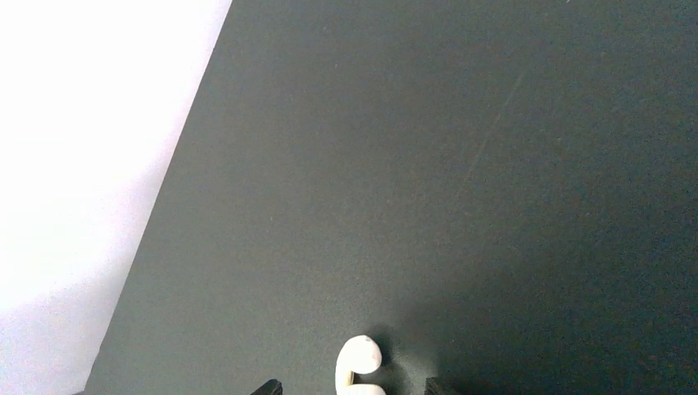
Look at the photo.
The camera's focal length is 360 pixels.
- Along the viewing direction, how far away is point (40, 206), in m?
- 0.30 m
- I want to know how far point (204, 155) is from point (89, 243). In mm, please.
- 171 mm
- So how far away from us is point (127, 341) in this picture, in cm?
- 29 cm
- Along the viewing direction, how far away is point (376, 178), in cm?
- 14 cm
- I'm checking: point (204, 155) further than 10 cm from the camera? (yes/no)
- Yes
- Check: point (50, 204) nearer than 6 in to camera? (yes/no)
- No
